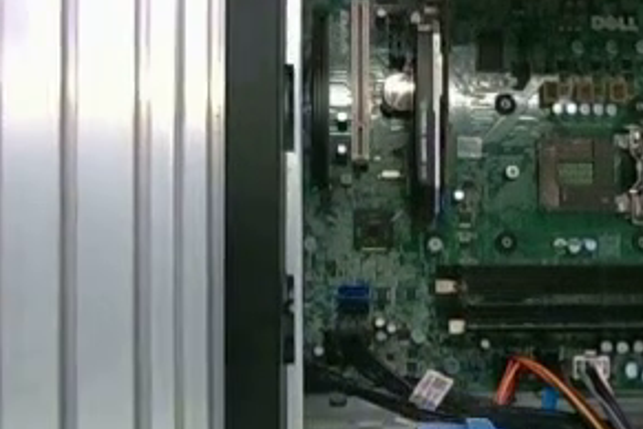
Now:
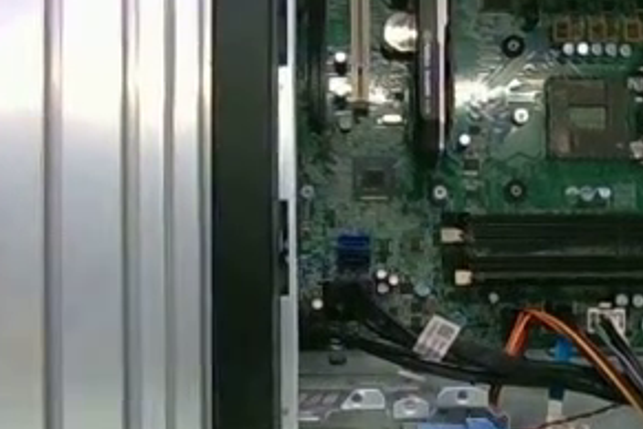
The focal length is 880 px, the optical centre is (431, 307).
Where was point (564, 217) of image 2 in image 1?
[552, 268]
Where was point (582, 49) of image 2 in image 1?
[570, 108]
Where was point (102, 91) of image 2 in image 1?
[115, 143]
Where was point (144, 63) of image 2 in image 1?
[156, 117]
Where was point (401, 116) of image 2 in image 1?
[398, 171]
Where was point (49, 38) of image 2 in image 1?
[66, 93]
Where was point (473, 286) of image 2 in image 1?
[467, 333]
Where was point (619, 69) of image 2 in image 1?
[606, 127]
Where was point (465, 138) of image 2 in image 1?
[459, 193]
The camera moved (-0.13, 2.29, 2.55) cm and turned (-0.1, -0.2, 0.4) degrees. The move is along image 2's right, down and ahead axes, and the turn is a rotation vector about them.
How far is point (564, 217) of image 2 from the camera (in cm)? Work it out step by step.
Match in image 1: (552, 268)
Lens distortion: small
With the camera's turn undone = (552, 268) rotated by (0.1, 0.2, -0.4) degrees = (555, 266)
Parallax in y = 266 - 217 = 49 px
Pixels from centre = 266 - 307 = -41 px
Depth = (focal length × move down - pixels from centre × move ahead) / parallax = (880 × 2.29 - (-41) × 2.55) / 49 = (2015.2 - (-104.55)) / 49 = 2119.75 / 49 = 43.3 cm
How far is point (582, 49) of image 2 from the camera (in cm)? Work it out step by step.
Match in image 1: (570, 108)
Lens distortion: small
With the camera's turn undone = (570, 108) rotated by (0.1, 0.2, -0.4) degrees = (572, 105)
Parallax in y = 105 - 49 = 56 px
Pixels from centre = 105 - 307 = -202 px
Depth = (focal length × move down - pixels from centre × move ahead) / parallax = (880 × 2.29 - (-202) × 2.55) / 56 = (2015.2 - (-515.1)) / 56 = 2530.3 / 56 = 45.2 cm
